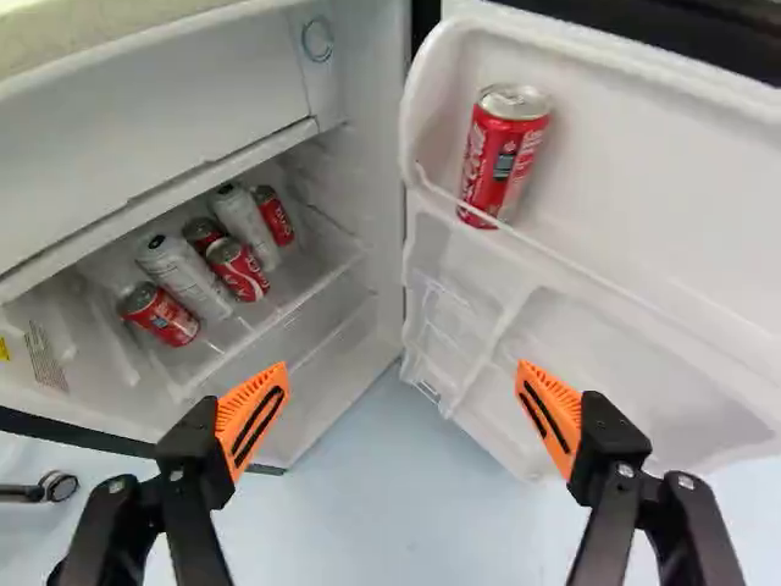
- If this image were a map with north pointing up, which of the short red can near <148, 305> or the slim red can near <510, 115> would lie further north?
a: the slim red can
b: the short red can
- a
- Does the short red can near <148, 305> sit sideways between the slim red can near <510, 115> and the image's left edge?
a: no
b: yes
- b
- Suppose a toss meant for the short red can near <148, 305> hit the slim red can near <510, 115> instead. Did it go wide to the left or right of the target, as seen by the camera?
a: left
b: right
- b
